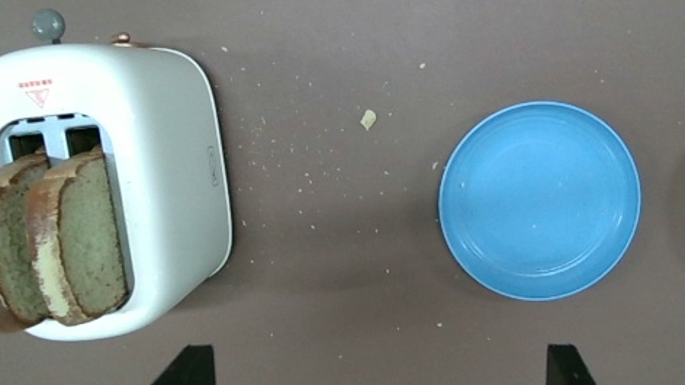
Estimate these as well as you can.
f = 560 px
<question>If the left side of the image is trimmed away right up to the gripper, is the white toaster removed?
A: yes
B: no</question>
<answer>A</answer>
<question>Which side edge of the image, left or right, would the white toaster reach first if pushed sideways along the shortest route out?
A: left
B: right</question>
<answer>A</answer>
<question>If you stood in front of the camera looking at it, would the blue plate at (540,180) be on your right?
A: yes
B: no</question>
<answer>B</answer>
